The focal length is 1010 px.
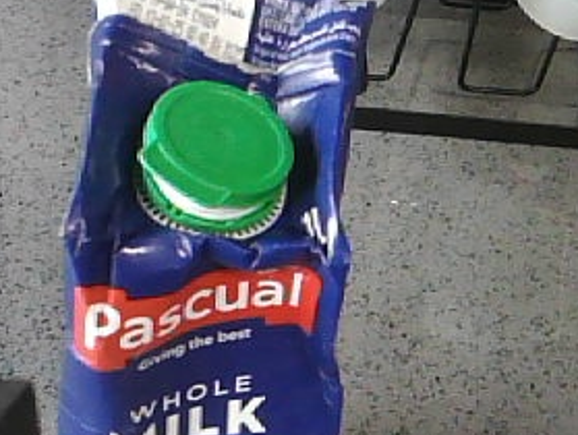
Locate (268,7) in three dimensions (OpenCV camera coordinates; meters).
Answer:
(-0.005, -0.049, 0.234)

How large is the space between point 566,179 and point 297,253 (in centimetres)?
32.1

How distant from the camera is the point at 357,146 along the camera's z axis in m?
0.496

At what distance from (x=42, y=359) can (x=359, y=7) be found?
220 millimetres

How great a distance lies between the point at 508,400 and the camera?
40.3 centimetres

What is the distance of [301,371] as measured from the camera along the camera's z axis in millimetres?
235

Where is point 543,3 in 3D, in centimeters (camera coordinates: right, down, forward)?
(12.1, -10.1, 47.1)

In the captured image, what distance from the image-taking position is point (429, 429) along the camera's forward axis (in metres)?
0.390

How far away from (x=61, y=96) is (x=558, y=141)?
0.248m

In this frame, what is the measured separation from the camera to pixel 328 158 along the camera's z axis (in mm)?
212

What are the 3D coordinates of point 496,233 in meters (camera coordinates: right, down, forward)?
(0.096, 0.007, 0.466)

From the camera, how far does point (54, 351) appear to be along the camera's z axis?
1.298 ft

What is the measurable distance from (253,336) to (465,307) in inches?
8.83

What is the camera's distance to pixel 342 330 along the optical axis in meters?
0.419

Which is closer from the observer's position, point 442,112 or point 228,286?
point 228,286

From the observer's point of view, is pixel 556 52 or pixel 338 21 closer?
pixel 338 21

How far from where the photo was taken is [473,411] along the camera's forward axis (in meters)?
0.398

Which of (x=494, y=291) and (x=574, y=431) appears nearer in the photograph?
(x=574, y=431)

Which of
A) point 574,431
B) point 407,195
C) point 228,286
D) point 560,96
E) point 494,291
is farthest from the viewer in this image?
point 560,96

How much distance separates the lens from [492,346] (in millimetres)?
420

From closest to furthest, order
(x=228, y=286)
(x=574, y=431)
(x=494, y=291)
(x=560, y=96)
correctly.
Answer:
(x=228, y=286) < (x=574, y=431) < (x=494, y=291) < (x=560, y=96)

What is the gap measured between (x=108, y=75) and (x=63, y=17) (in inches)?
13.63

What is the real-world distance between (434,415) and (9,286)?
0.175 metres
